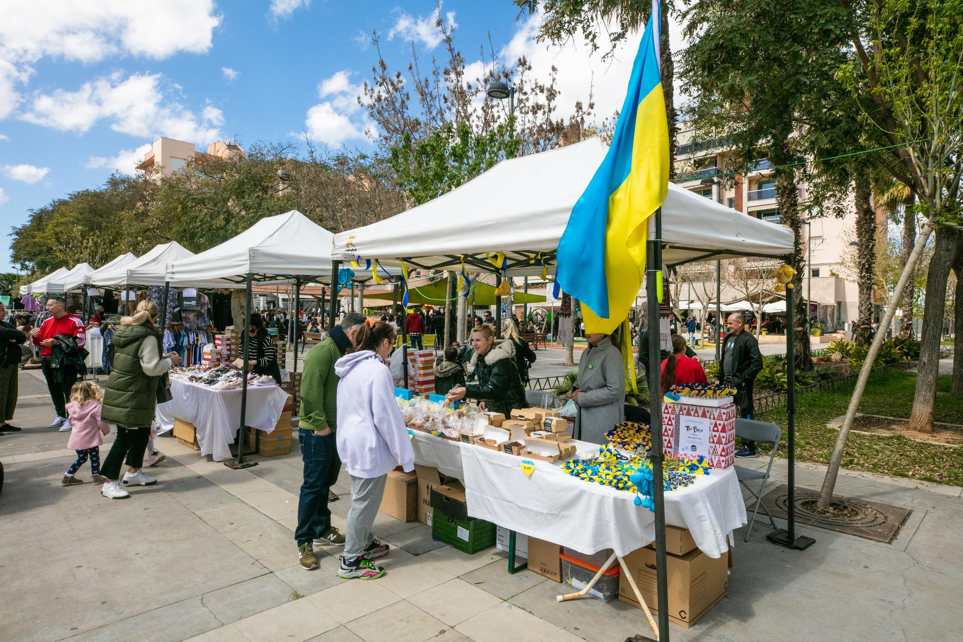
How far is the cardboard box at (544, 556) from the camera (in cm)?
385.4
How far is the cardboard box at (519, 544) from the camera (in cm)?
422.7
